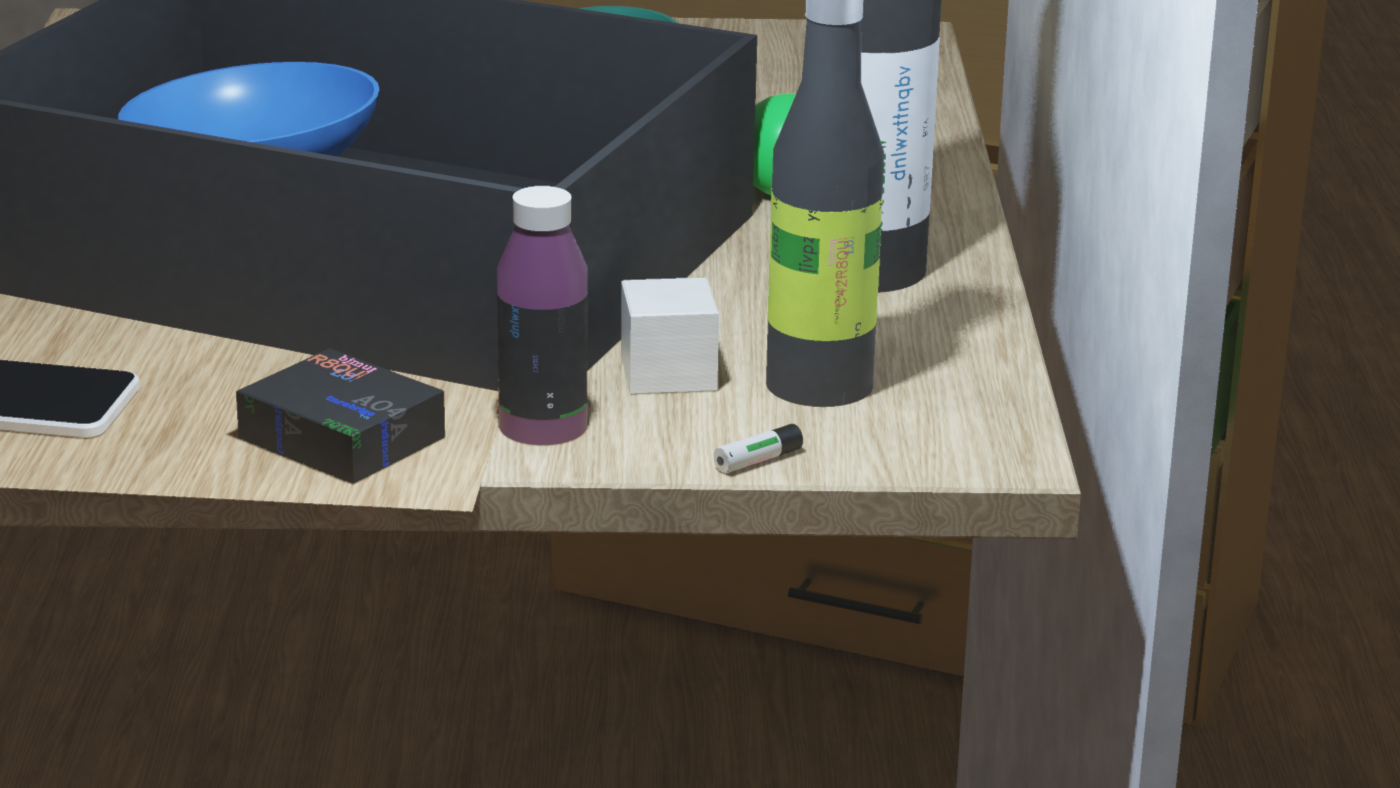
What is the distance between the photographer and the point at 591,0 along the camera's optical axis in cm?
280.0

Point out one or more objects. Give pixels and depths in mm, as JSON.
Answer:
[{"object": "box", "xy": [341, 415], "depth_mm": 1516}, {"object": "block", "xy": [669, 335], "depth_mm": 1599}]

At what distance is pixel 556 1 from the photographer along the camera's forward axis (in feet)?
9.23

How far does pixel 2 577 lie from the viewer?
327.3cm

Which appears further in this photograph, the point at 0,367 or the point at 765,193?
the point at 765,193

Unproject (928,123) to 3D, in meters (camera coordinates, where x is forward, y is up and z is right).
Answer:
(1.720, 0.159, 0.134)

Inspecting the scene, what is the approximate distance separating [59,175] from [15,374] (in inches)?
5.23

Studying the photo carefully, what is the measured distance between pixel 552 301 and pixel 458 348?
0.363 feet

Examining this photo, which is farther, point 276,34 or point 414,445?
point 276,34

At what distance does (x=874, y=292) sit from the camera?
1.59 metres

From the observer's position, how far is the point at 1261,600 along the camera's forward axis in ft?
10.76

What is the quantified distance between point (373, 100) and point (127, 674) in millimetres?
1491

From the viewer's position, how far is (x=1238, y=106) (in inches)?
55.80

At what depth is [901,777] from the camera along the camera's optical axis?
2.94 metres

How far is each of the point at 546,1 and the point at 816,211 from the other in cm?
131.2

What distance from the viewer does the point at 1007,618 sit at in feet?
7.15

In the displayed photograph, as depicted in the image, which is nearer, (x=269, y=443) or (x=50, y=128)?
(x=269, y=443)

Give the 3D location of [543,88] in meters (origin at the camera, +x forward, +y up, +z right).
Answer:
(1.866, 0.195, -0.100)
